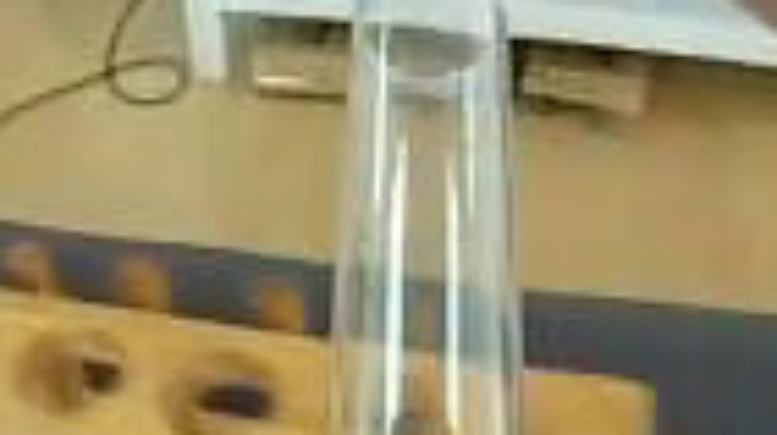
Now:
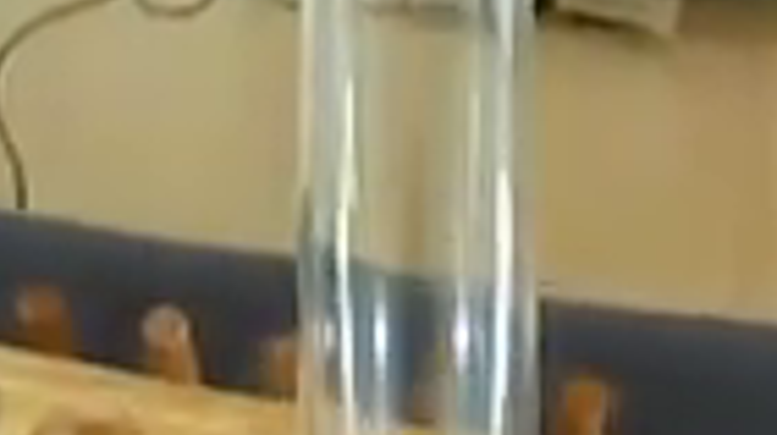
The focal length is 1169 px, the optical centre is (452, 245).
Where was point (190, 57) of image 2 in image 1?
[160, 144]
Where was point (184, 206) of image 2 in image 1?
hidden
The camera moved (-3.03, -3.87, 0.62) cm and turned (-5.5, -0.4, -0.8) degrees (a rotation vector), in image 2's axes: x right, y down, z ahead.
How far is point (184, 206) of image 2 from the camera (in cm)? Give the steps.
In image 1: hidden, so can't triangulate
Estimated depth ≈ 142.3 cm
